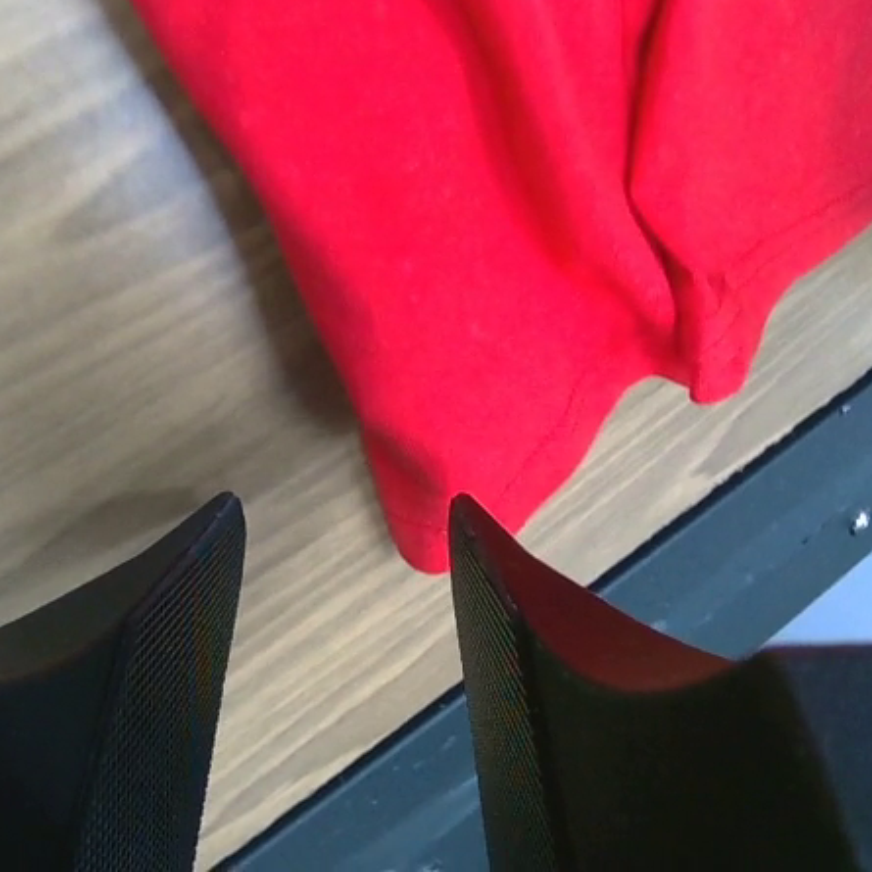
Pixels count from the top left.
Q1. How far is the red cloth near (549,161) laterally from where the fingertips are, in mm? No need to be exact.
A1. 38 millimetres right or so.

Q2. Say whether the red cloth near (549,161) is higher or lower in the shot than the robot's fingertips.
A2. The red cloth near (549,161) is higher in the shot.

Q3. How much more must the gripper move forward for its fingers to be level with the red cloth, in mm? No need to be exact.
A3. That'd be 42 millimetres.

